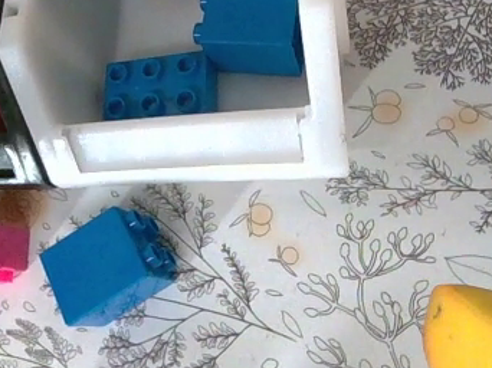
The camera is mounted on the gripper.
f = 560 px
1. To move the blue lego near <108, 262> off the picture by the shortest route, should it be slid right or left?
left
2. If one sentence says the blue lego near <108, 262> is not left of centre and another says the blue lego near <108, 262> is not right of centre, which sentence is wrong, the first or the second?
the first
